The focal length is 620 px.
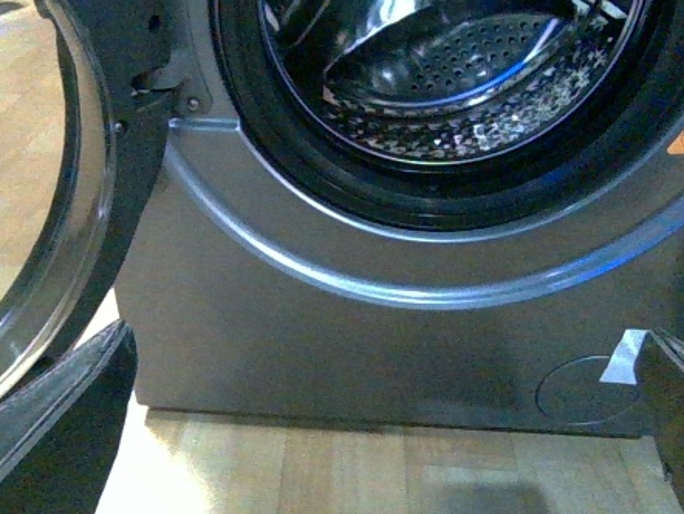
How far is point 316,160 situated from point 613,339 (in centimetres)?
34.6

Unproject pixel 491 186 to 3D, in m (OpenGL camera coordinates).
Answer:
(0.143, 0.068, -0.597)

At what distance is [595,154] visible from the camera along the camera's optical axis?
0.53m

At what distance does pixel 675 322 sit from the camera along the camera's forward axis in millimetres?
609

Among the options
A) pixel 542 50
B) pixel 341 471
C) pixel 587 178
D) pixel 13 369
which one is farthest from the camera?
pixel 542 50

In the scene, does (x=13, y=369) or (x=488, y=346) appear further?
(x=488, y=346)

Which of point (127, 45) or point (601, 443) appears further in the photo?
point (601, 443)

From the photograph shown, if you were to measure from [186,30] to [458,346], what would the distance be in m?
0.40

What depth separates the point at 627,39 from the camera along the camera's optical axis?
0.52 meters

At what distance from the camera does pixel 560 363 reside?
0.65 m

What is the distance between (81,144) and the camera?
1.176ft

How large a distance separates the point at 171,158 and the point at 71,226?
14.7 cm

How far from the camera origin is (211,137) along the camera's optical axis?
20.06 inches

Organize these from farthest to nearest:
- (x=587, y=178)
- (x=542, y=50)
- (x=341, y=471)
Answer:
(x=542, y=50)
(x=341, y=471)
(x=587, y=178)

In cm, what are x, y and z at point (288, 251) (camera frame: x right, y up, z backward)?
(-5.1, 0.5, -58.1)

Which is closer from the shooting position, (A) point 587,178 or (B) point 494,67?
(A) point 587,178

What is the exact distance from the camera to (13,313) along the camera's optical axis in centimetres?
38.2

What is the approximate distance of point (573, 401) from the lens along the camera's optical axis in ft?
2.27

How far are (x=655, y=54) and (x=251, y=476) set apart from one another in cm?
57.1

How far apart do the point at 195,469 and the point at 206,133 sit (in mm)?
391

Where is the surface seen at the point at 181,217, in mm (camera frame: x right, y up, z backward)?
(-145, 36, -555)

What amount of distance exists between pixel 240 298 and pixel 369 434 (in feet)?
0.84

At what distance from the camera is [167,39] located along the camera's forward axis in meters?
0.44
